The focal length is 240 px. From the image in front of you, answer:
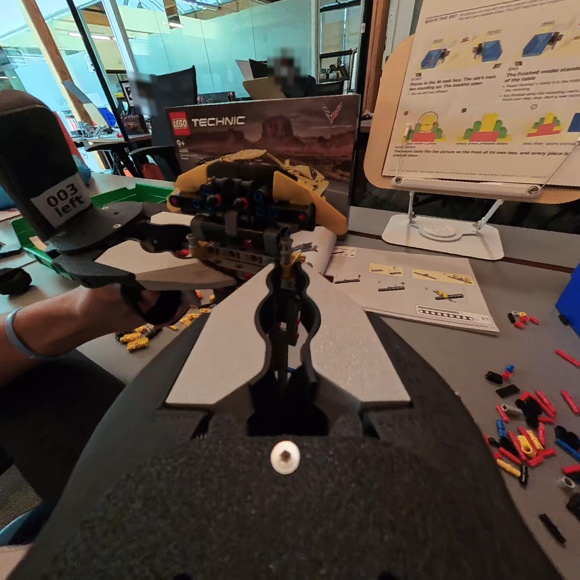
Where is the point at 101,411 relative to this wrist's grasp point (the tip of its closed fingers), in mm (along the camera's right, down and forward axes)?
(-198, 143, 104)

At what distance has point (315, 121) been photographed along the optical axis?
17.09 inches

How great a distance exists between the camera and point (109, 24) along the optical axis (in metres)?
4.331

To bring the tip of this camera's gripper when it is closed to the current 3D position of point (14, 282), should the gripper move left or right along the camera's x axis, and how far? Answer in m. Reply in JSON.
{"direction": "left", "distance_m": 0.513}

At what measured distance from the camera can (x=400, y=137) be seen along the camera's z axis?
441 mm

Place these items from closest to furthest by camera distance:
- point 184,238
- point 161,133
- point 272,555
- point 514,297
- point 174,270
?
point 272,555 → point 174,270 → point 184,238 → point 514,297 → point 161,133

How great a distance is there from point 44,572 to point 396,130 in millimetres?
573

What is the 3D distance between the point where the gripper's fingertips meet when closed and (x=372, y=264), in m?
0.357

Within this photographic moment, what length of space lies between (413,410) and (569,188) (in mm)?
510

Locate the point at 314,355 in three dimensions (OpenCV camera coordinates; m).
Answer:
(0.008, 0.021, 0.077)

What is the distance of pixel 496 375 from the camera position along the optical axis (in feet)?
0.902

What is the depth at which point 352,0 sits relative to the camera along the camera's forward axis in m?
3.476

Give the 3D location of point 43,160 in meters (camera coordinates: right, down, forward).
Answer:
(-0.168, -0.088, 0.166)

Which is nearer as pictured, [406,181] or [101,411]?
[101,411]

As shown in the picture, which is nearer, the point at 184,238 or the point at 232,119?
the point at 184,238

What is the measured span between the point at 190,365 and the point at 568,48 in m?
0.592

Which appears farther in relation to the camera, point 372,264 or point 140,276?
point 372,264

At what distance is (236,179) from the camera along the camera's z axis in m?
0.133

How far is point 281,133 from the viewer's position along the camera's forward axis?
459 mm

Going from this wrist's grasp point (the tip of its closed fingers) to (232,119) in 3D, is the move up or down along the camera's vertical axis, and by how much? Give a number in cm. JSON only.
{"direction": "up", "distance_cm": 31.4}

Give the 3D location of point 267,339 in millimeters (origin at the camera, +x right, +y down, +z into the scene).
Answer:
(-8, 18, 88)

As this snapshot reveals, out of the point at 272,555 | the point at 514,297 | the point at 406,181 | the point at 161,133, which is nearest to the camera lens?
the point at 272,555

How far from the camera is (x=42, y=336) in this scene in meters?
0.243

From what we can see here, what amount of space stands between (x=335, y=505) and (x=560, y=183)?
53.2 centimetres

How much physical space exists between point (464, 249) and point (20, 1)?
6.099m

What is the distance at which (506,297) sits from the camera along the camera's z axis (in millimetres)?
384

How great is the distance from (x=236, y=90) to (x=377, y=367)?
5.144m
